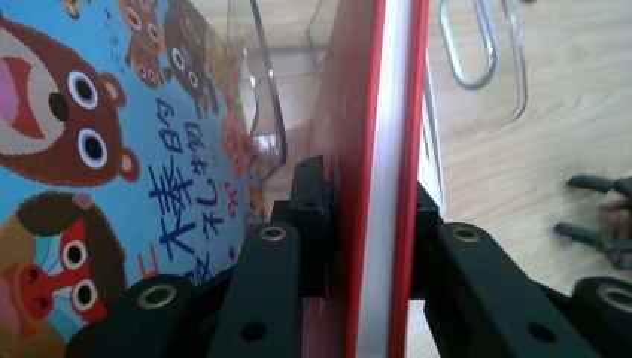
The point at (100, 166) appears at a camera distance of 98 millimetres.
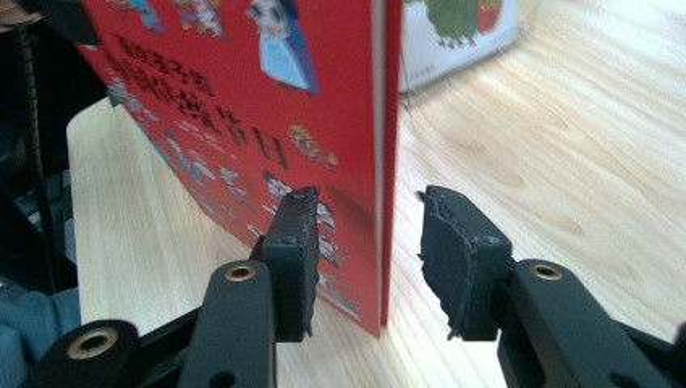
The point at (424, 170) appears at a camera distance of 287 millimetres.
